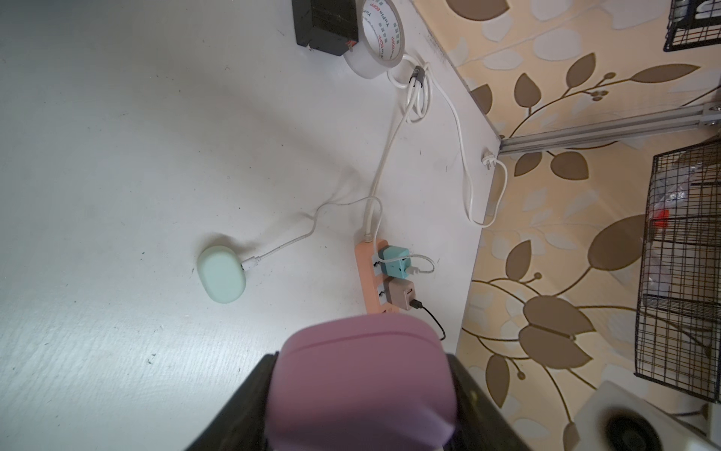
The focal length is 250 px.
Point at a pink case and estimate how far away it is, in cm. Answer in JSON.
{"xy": [361, 392], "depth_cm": 6.8}
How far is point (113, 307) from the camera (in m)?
0.232
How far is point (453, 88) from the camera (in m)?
0.571
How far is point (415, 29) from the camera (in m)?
0.475
